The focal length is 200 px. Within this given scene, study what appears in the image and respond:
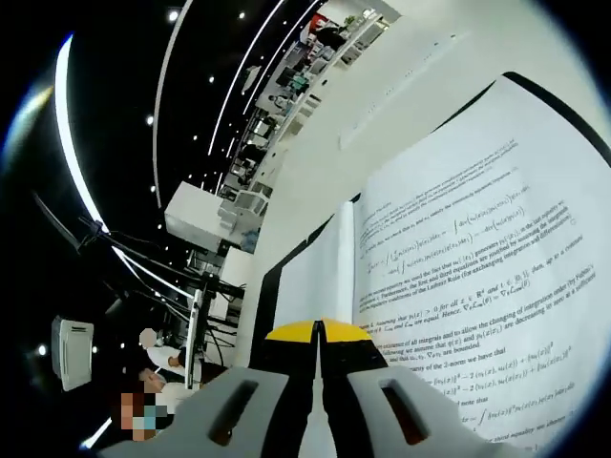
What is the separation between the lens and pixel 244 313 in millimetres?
471

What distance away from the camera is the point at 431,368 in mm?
64

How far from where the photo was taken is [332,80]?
162.6cm

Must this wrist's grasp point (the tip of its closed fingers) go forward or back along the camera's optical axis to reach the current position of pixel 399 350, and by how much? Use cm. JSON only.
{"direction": "back", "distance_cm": 4.1}

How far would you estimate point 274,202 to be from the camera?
2.139 ft

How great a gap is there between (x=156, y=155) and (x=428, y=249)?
3823mm

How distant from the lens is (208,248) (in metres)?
4.365

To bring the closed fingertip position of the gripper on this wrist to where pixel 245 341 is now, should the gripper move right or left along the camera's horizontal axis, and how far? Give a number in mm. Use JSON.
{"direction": "left", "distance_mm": 151}

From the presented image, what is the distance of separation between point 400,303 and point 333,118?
461 millimetres

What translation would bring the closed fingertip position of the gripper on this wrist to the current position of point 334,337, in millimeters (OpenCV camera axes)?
(6, -12, -39)

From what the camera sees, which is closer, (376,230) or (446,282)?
(446,282)

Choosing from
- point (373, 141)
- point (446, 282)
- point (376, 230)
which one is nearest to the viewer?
point (446, 282)

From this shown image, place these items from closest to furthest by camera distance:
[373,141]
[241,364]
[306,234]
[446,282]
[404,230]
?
[446,282]
[404,230]
[373,141]
[306,234]
[241,364]

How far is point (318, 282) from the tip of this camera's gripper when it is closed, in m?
0.075

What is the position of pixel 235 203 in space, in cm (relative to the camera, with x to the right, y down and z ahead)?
(-132.4, -50.3, 322.0)

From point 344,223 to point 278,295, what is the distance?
0.175 meters

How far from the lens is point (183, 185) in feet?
13.374

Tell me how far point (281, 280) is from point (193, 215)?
4.413 meters

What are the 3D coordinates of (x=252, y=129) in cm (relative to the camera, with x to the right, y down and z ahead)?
(-168.3, -287.8, 486.8)

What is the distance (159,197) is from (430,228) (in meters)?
4.672

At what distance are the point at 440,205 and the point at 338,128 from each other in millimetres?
332

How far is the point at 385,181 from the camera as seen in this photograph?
15.0cm

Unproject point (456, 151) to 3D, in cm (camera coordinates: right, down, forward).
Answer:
(9.1, -5.2, 9.6)

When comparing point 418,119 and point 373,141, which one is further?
point 373,141

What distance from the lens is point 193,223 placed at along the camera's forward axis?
148.58 inches

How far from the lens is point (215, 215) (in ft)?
13.394

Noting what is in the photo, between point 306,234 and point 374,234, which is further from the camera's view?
point 306,234
